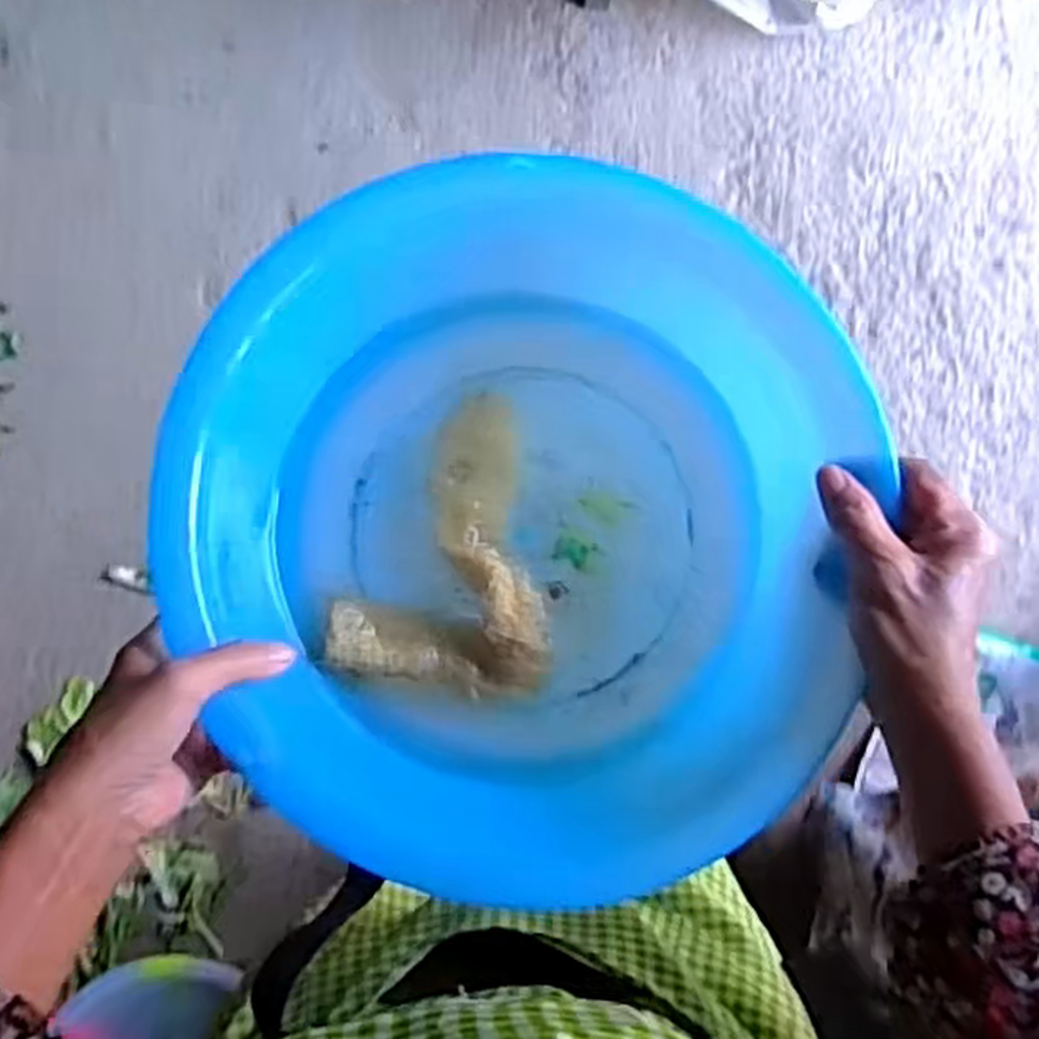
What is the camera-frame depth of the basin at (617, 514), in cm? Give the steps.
Edges: (532, 156), (532, 911)
True span across the view: about 38.9 cm
Apparent span = 911 - 156 = 755 px
Focal length: about 1020 px
Distance from the camera = focal length * true span / apparent span = 1020 * 38.9 / 755 = 52.6 cm
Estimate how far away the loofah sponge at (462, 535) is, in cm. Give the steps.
Edges: (472, 393), (472, 698)
True span across the view: about 16.6 cm
Apparent span = 698 - 393 = 305 px
Distance from the camera = focal length * true span / apparent span = 1020 * 16.6 / 305 = 55.5 cm
